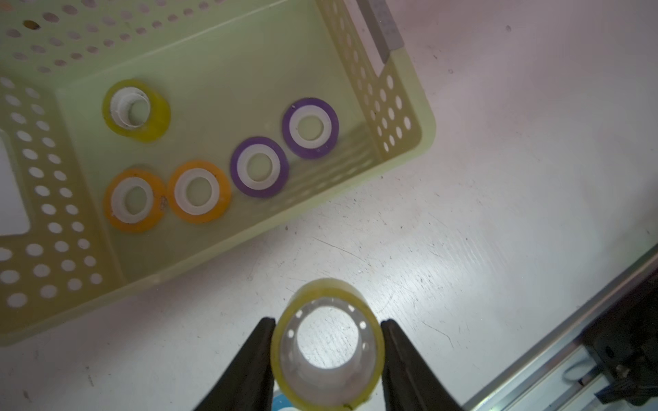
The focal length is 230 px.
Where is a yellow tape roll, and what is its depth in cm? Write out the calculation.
Location: (316, 388)
Endpoints: (271, 344), (384, 344)
Apparent size = 384 - 271 = 113 px
Physical size ≈ 4.1 cm
Depth = focal length × physical size / apparent size = 230 × 4.1 / 113 = 8.3 cm
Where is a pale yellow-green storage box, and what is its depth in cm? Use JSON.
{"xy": [231, 59], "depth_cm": 22.9}
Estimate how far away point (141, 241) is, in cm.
21.4
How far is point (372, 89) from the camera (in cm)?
18.9
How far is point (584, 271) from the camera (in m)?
0.223
